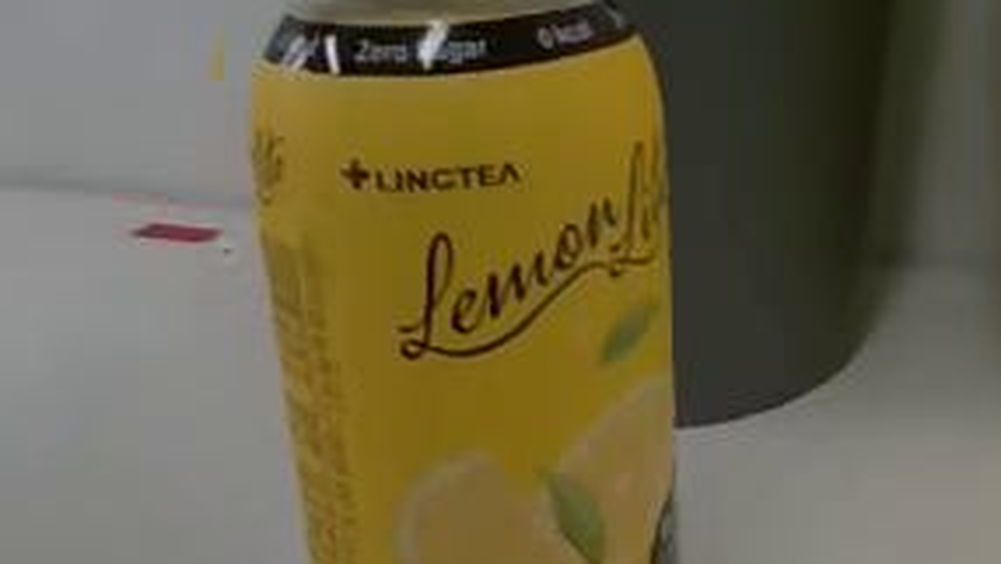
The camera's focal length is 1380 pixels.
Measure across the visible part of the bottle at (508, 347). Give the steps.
Physical span ≈ 5.8 cm
Edge pixels: (280, 366), (670, 335)
Apparent span = √((670 − 280)² + (366 − 335)²) = 391 px
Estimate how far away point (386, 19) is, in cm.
18.2
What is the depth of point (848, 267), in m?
0.46
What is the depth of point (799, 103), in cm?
40.7
